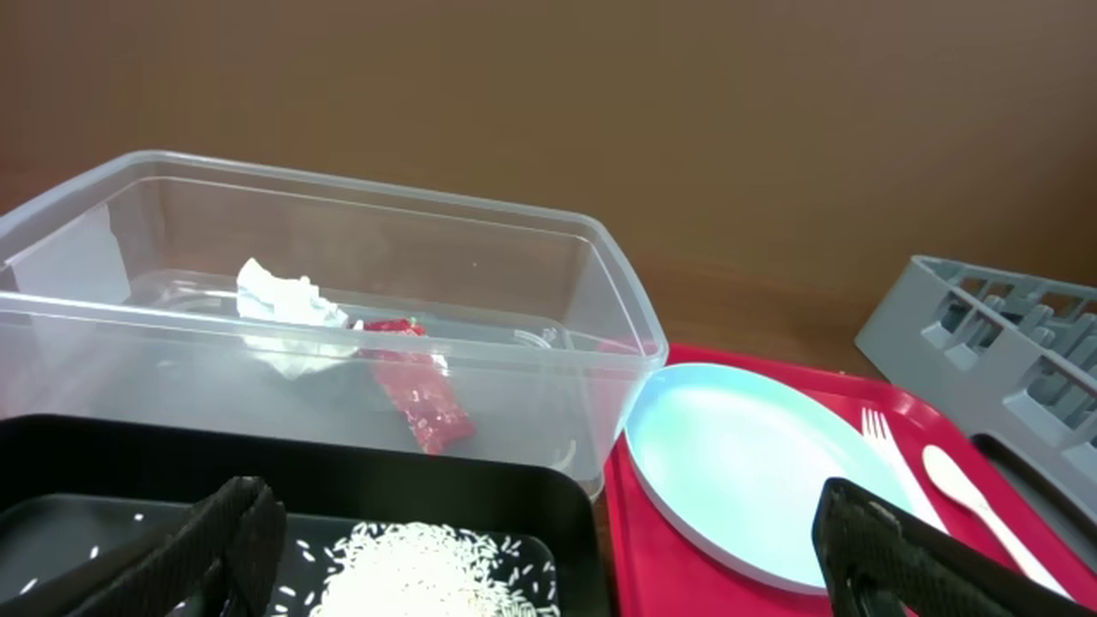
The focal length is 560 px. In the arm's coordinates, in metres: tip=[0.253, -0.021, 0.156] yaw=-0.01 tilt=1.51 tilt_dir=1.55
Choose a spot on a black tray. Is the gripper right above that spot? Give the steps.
Black tray: pixel (93, 472)
Going straight down, the gripper lands: below the picture
Gap right in the picture: about -0.177 m
Gap up in the picture: about 0.110 m
Picture right, in the arm's axes = (cos(yaw), sin(yaw)) = (cos(-0.01), sin(-0.01)) = (1.000, -0.010)
Picture up, in the arm's axes = (-sin(yaw), cos(yaw)) = (0.010, 1.000)
Move = gap right * picture right + gap up * picture up = -0.177 * (1.000, -0.010) + 0.110 * (0.010, 1.000) = (-0.176, 0.112) m
New position = tip + move = (0.253, -0.021) + (-0.176, 0.112) = (0.077, 0.091) m
Distance to move = sqrt((-0.176)^2 + 0.112^2) = 0.209 m
Lined up (within 0.02 m)? 0.209 >= 0.02, so no
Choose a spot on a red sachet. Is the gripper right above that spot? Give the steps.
Red sachet: pixel (408, 374)
Going straight down, the gripper lands: below the picture
Gap right in the picture: about -0.047 m
Gap up in the picture: about 0.138 m
Picture right, in the arm's axes = (cos(yaw), sin(yaw)) = (cos(-0.01), sin(-0.01)) = (1.000, -0.010)
Picture up, in the arm's axes = (-sin(yaw), cos(yaw)) = (0.010, 1.000)
Move = gap right * picture right + gap up * picture up = -0.047 * (1.000, -0.010) + 0.138 * (0.010, 1.000) = (-0.046, 0.138) m
New position = tip + move = (0.253, -0.021) + (-0.046, 0.138) = (0.207, 0.117) m
Distance to move = sqrt((-0.046)^2 + 0.138^2) = 0.145 m
Lined up (within 0.02 m)? 0.145 >= 0.02, so no
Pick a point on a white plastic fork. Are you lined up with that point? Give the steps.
White plastic fork: pixel (875, 422)
Going straight down, the gripper lands: below the picture
Gap right in the picture: about 0.294 m
Gap up in the picture: about 0.269 m
Picture right, in the arm's axes = (cos(yaw), sin(yaw)) = (cos(-0.01), sin(-0.01)) = (1.000, -0.010)
Picture up, in the arm's axes = (-sin(yaw), cos(yaw)) = (0.010, 1.000)
Move = gap right * picture right + gap up * picture up = 0.294 * (1.000, -0.010) + 0.269 * (0.010, 1.000) = (0.297, 0.266) m
New position = tip + move = (0.253, -0.021) + (0.297, 0.266) = (0.550, 0.245) m
Distance to move = sqrt(0.297^2 + 0.266^2) = 0.399 m
Lined up (within 0.02 m)? 0.399 >= 0.02, so no
